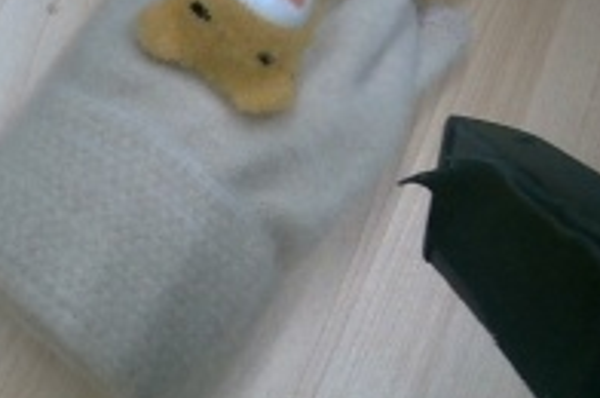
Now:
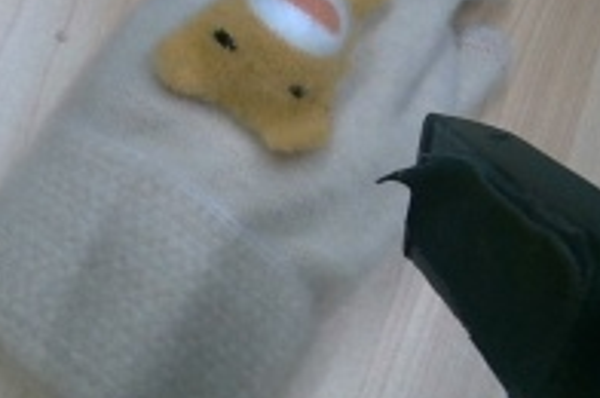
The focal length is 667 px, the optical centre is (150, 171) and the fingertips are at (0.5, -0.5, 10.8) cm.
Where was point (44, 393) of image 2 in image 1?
[31, 326]
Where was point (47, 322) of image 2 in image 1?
[35, 261]
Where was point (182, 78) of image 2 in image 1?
[161, 44]
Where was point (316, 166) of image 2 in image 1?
[282, 127]
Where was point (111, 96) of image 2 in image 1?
[97, 61]
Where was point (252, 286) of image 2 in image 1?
[220, 233]
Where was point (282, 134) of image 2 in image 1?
[251, 97]
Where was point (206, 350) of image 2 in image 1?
[178, 289]
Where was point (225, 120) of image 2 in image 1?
[199, 84]
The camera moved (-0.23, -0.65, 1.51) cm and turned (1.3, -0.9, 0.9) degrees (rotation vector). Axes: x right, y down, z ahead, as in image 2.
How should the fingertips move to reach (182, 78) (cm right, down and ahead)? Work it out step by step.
In image 1: (161, 44)
Lens distortion: small
With the camera's turn undone = (161, 44) rotated by (-1.3, 0.9, -0.9) degrees = (170, 59)
Shift in y = 59 − 78 = -19 px
Pixels from centre = 59 − 171 = -112 px
Depth = (focal length × move down − pixels from centre × move ahead) ÷ shift = (667 × (-0.65) − (-112) × 1.51) ÷ (-19) = (-433.55 − (-169.12)) ÷ (-19) = -264.43 ÷ (-19) = 13.9 cm
Right of the camera = (x − centre x) × depth ÷ focal length = (182 − 150) × 13.9 ÷ 667 = 0.7 cm
Down from the camera = (y − centre y) × depth ÷ focal length = (78 − 171) × 13.9 ÷ 667 = -1.9 cm
From the fingertips = (right, down, depth) − fingertips = (0.7, -1.9, 13.9) − (0.5, -0.5, 10.8) = (0.2, -1.4, 3.1) cm
Is that point where the fingertips would close? no
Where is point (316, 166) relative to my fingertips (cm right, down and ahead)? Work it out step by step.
In image 1: (282, 127)
Lens distortion: small
With the camera's turn undone = (282, 127) rotated by (-1.3, 0.9, -0.9) degrees = (292, 140)
Shift in y = 140 − 166 = -26 px
Pixels from centre = 140 − 171 = -31 px
Depth = (focal length × move down − pixels from centre × move ahead) ÷ shift = (667 × (-0.65) − (-31) × 1.51) ÷ (-26) = (-433.55 − (-46.81)) ÷ (-26) = -386.74 ÷ (-26) = 14.9 cm
Right of the camera = (x − centre x) × depth ÷ focal length = (316 − 150) × 14.9 ÷ 667 = 3.7 cm
Down from the camera = (y − centre y) × depth ÷ focal length = (166 − 171) × 14.9 ÷ 667 = -0.1 cm
From the fingertips = (right, down, depth) − fingertips = (3.7, -0.1, 14.9) − (0.5, -0.5, 10.8) = (3.2, 0.4, 4.1) cm
Is that point where the fingertips would close? no
